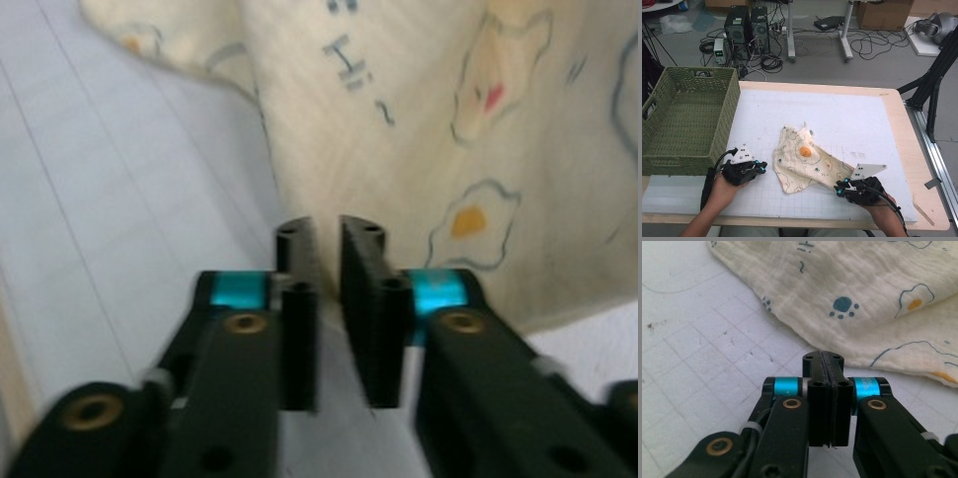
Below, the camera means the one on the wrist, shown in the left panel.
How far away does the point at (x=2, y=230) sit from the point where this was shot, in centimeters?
13.9 centimeters
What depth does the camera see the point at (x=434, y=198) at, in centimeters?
14.7 centimeters
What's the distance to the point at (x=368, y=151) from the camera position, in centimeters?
14.1 centimeters
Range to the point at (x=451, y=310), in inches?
2.9 inches
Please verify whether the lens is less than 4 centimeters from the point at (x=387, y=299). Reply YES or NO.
NO
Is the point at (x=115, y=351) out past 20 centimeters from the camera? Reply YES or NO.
NO
